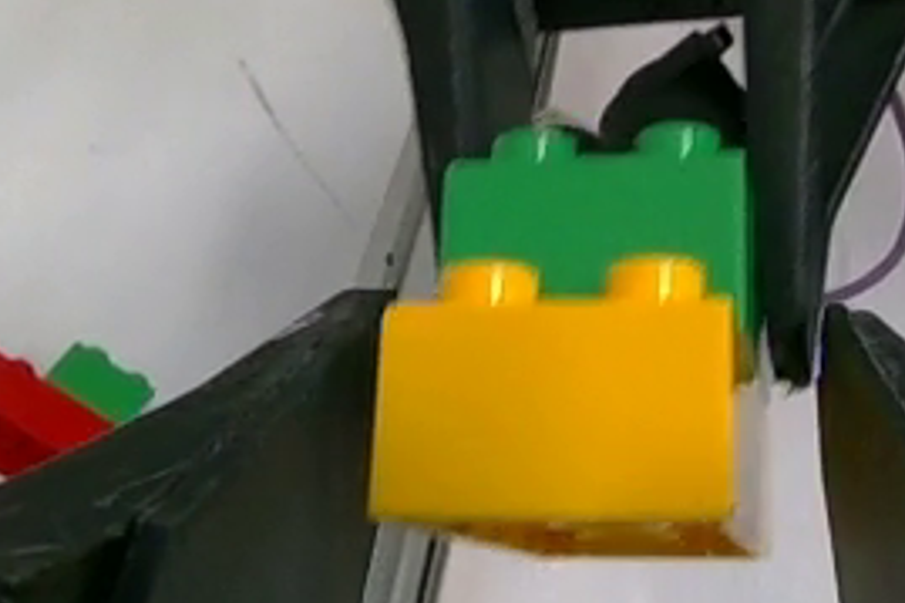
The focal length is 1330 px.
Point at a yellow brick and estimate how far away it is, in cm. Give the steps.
Pixel: (566, 422)
Edges: (378, 404), (731, 404)
Span in the image = 731 − 378 = 353 px
Physical span ≈ 3.2 cm
Distance = focal length × physical span / span in the image = 1330 × 3.2 / 353 = 12.1 cm
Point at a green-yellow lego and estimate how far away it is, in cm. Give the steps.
Pixel: (553, 207)
Edges: (477, 159), (751, 261)
Span in the image = √((751 − 477)² + (261 − 159)²) = 292 px
Physical span ≈ 3.2 cm
Distance = focal length × physical span / span in the image = 1330 × 3.2 / 292 = 14.6 cm
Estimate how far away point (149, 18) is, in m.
0.595
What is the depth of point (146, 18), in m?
0.594
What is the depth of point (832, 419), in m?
0.134
